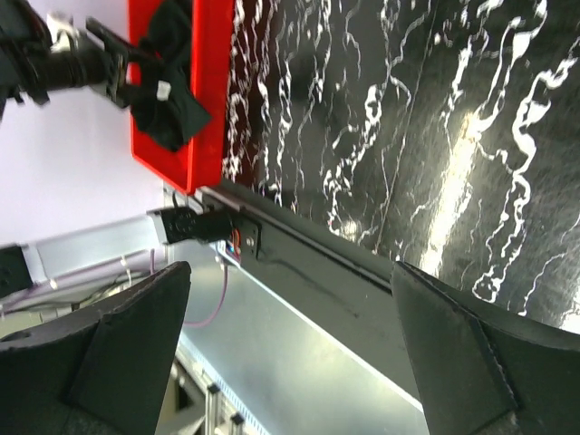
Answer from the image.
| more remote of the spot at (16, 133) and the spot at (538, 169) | spot at (16, 133) |
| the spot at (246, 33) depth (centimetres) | 57.9 |
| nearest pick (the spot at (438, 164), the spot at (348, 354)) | spot at (438, 164) |
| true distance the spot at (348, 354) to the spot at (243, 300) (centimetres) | 27.4 |
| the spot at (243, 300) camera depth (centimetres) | 73.2 |
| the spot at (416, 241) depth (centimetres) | 42.0 |
